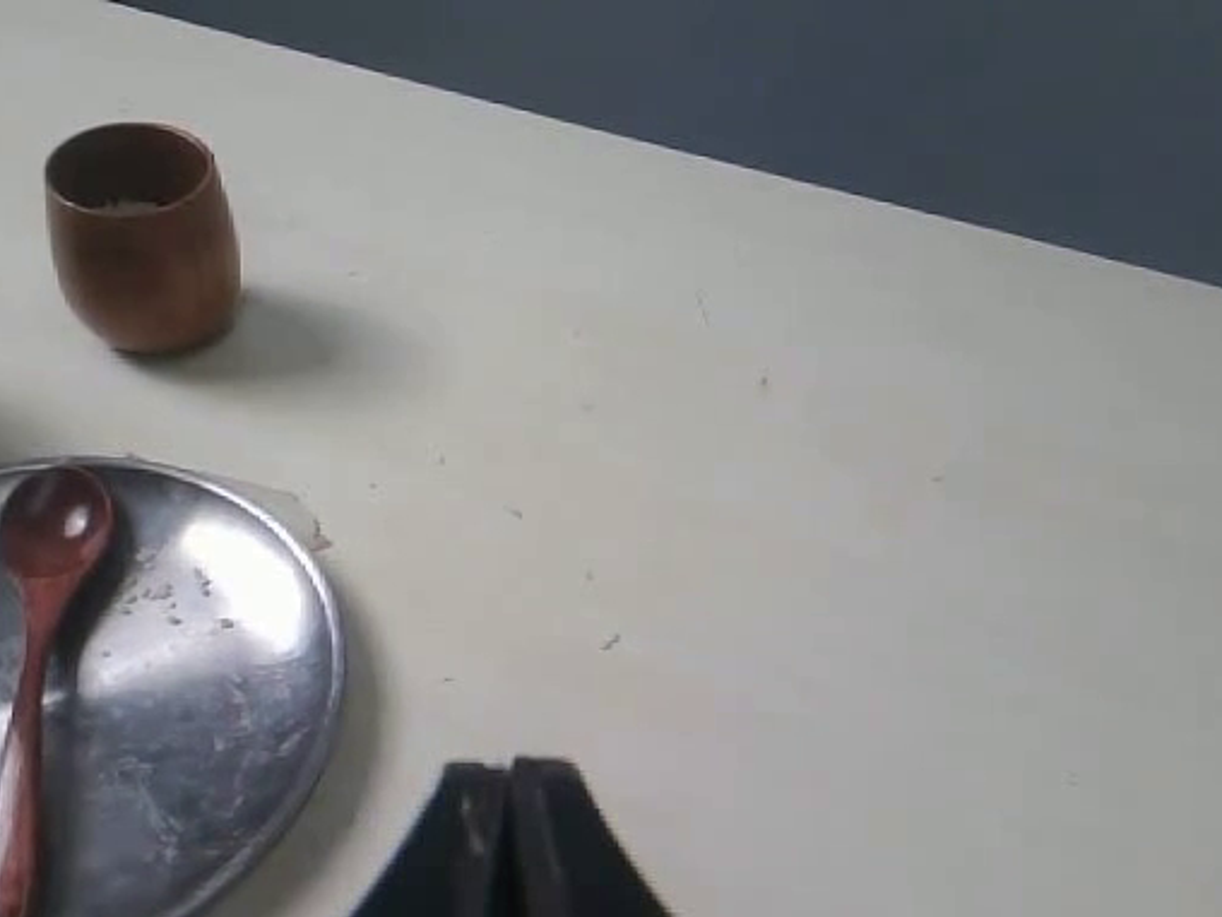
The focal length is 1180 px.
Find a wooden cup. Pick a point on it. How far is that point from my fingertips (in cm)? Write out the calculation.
Where the fingertips would meet: pixel (512, 844), depth ≈ 12.0 cm
Wooden cup: pixel (140, 222), depth ≈ 45.2 cm
Forward = object depth - fingertip depth = 45.2 - 12.0 = 33.2 cm
Right of the fingertips ≈ -14.3 cm
Down from the fingertips ≈ -14.8 cm
Total distance = √(forward² + right² + down²) = √(33.2² + (-14.3)² + (-14.8)²) = 39.1 cm
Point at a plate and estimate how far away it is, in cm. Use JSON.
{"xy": [198, 672], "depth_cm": 40.1}
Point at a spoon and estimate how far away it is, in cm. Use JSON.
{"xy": [58, 516], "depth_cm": 43.0}
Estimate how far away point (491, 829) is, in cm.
9.9
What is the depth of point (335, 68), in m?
0.700
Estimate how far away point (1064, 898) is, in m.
0.371
